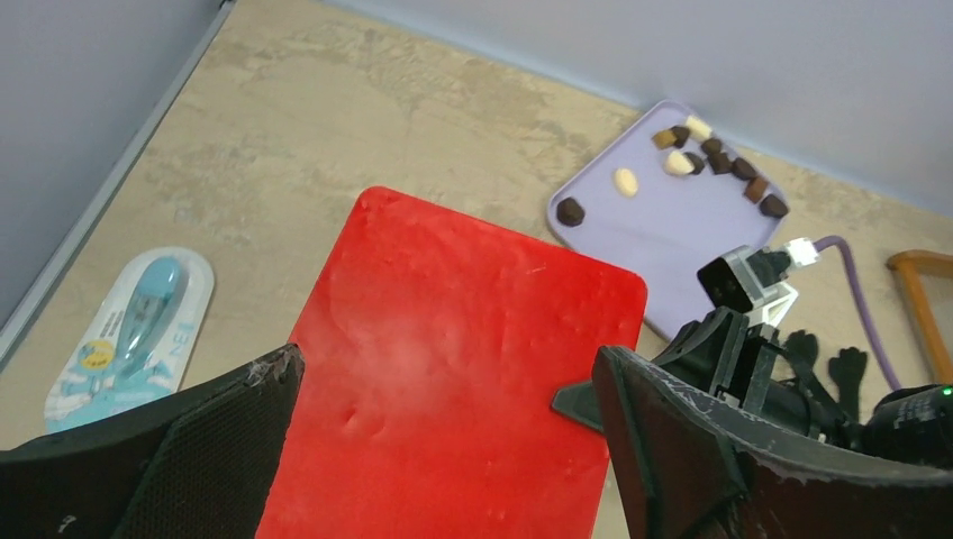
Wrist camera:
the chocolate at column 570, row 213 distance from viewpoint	52 centimeters.
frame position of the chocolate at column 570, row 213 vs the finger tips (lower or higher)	Higher.
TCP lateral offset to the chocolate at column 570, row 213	Right by 10 centimeters.
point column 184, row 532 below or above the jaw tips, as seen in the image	Below.
